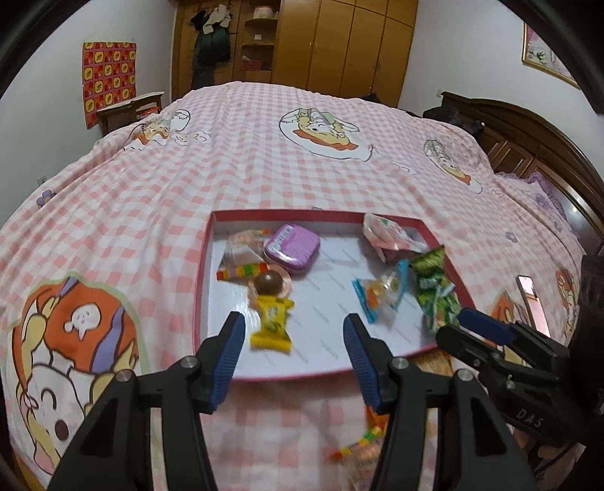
Input: To be placed on the yellow candy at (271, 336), does the purple tin at (292, 247) have to go down or up in the frame?
Output: down
Input: Does the width of the purple tin at (292, 247) exceed 2 cm? Yes or no?
Output: yes
